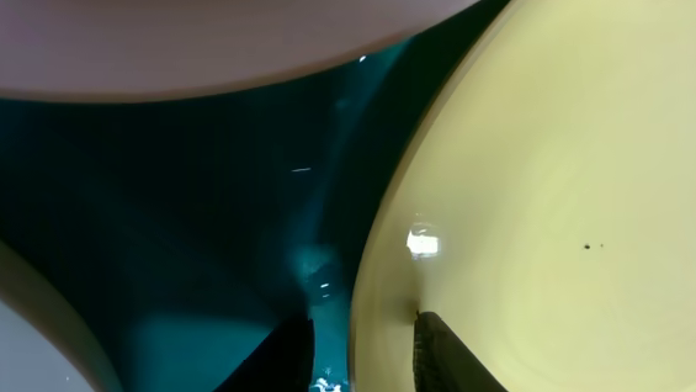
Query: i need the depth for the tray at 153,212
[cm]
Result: Close to 8.3 centimeters.
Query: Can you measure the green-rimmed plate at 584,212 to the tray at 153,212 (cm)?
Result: About 10.1 centimeters apart.
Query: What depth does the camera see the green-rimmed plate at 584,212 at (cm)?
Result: Its depth is about 9.8 centimeters.
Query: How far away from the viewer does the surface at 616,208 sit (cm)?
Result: About 10.0 centimeters from the camera.
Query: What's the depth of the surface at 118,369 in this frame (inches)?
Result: Approximately 3.8 inches.
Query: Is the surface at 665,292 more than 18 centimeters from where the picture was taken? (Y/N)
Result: N
